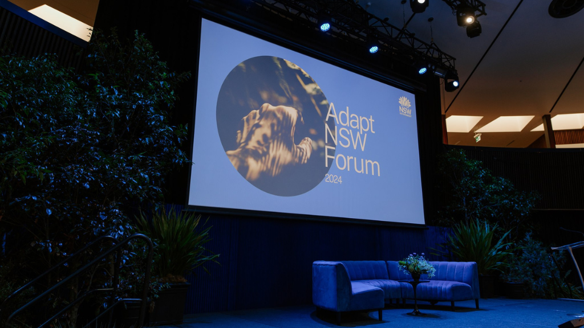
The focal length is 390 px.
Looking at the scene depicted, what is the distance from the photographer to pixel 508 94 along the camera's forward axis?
10219 millimetres

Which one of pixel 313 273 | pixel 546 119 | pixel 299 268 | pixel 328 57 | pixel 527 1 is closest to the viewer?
pixel 313 273

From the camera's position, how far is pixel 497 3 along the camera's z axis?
7.80 metres

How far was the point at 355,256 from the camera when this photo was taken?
20.4 ft

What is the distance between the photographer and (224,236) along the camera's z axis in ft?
16.5

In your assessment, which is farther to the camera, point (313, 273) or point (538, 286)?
point (538, 286)

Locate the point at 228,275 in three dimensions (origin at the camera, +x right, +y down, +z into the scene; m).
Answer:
(-0.80, 1.42, 4.99)

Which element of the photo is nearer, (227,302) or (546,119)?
(227,302)

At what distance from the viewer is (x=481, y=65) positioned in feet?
30.4

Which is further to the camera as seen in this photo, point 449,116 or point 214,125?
point 449,116

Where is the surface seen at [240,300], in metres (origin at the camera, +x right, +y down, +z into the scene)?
(-0.65, 1.74, 5.02)

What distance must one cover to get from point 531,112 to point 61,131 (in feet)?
37.5

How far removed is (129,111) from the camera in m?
3.77

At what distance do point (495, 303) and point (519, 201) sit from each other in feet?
8.82

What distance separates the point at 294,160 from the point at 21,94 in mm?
3472

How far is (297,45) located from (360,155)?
2.07 metres

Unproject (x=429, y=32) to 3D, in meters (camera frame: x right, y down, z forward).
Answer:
(2.88, -2.77, 8.25)

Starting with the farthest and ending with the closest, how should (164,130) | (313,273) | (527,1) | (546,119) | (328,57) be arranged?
(546,119), (527,1), (328,57), (313,273), (164,130)

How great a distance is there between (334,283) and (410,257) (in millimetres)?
1157

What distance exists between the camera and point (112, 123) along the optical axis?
3.65 metres

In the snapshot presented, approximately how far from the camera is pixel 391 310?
5.08 metres

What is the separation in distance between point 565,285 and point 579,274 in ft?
11.3

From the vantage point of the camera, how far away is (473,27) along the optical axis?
723 cm
